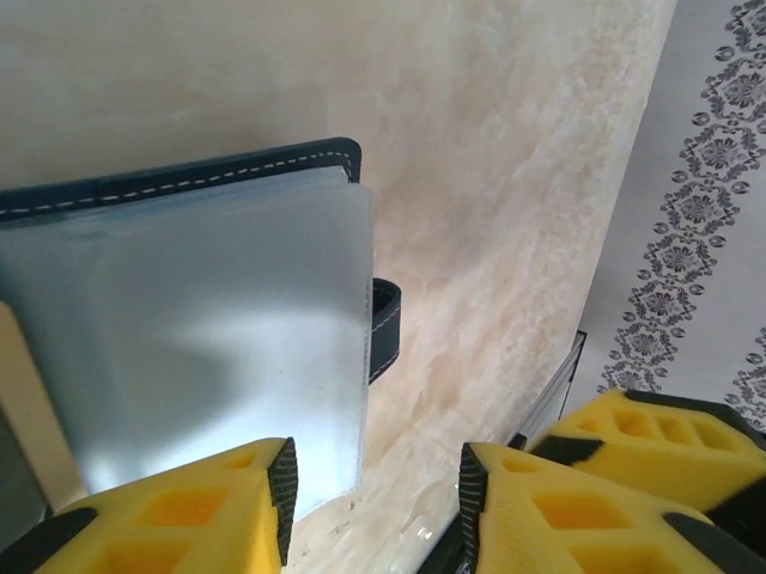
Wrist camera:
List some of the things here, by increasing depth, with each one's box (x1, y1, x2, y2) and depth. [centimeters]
blue card holder: [0, 138, 401, 490]; 6.9 cm
beige and gray object: [0, 303, 87, 511]; 7.3 cm

